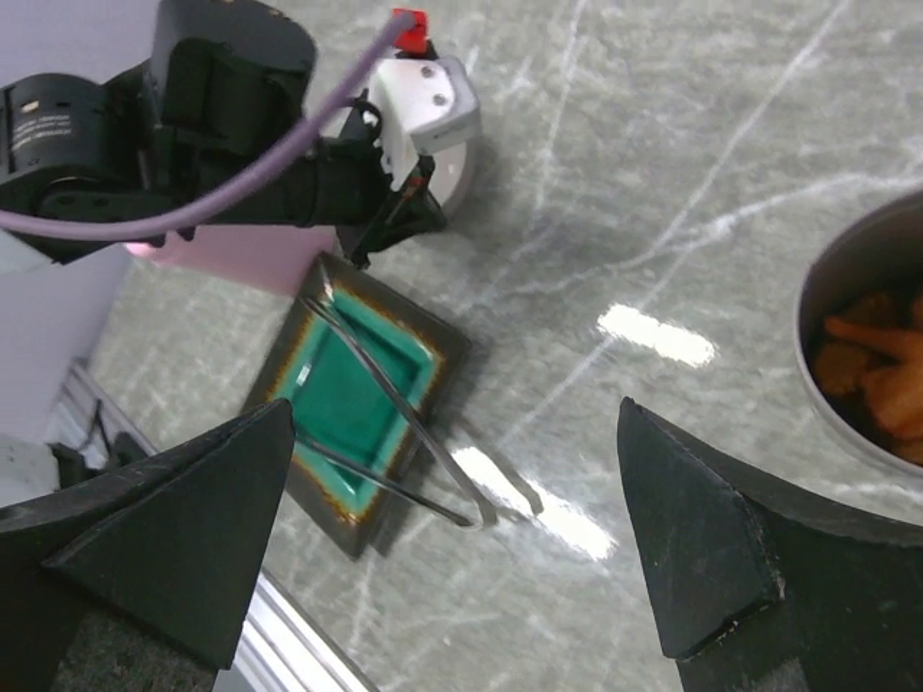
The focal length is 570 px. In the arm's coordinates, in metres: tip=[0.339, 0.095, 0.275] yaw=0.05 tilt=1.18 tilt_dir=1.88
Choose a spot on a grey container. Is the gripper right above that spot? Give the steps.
Grey container: at (876, 253)
Where the gripper would land: (685, 450)
Gap right in the picture ≈ 0.109 m
Gap up in the picture ≈ 0.078 m
Picture right, in the arm's axes = (cos(yaw), sin(yaw)) = (cos(0.05), sin(0.05)) = (0.999, 0.050)
Picture up, in the arm's axes = (-sin(yaw), cos(yaw)) = (-0.050, 0.999)
Move = gap right * picture right + gap up * picture up = 0.109 * (0.999, 0.050) + 0.078 * (-0.050, 0.999) = (0.105, 0.083) m
New position = tip + move = (0.339, 0.095) + (0.105, 0.083) = (0.444, 0.178) m
Distance to move = sqrt(0.105^2 + 0.083^2) = 0.134 m
Lined up (within 0.02 m)? 0.134 >= 0.02, so no
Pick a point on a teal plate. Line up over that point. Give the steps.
Teal plate: at (341, 407)
Where the gripper would land: (685, 450)
Gap right in the picture ≈ -0.295 m
Gap up in the picture ≈ 0.044 m
Picture right, in the arm's axes = (cos(yaw), sin(yaw)) = (cos(0.05), sin(0.05)) = (0.999, 0.050)
Picture up, in the arm's axes = (-sin(yaw), cos(yaw)) = (-0.050, 0.999)
Move = gap right * picture right + gap up * picture up = -0.295 * (0.999, 0.050) + 0.044 * (-0.050, 0.999) = (-0.297, 0.029) m
New position = tip + move = (0.339, 0.095) + (-0.297, 0.029) = (0.042, 0.124) m
Distance to move = sqrt((-0.297)^2 + 0.029^2) = 0.298 m
Lined up to begin with (within 0.02 m)? 0.298 >= 0.02, so no
